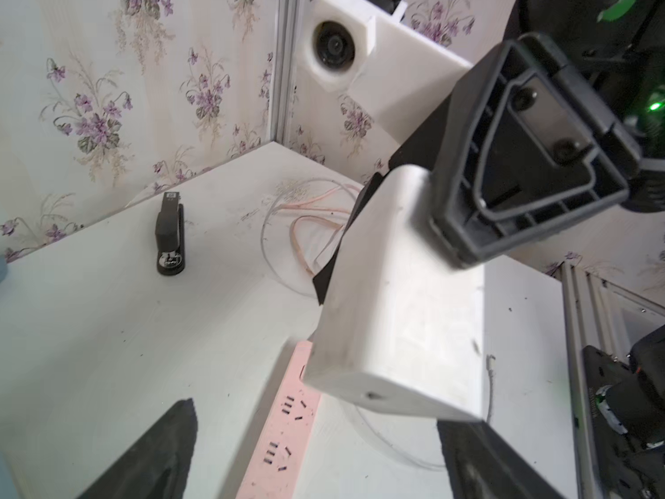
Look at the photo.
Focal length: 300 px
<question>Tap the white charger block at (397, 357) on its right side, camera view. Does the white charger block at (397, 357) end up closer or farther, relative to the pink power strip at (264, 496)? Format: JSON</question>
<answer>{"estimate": "closer"}</answer>
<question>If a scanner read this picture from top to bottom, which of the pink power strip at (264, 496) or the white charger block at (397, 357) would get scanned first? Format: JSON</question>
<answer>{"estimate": "the white charger block"}</answer>
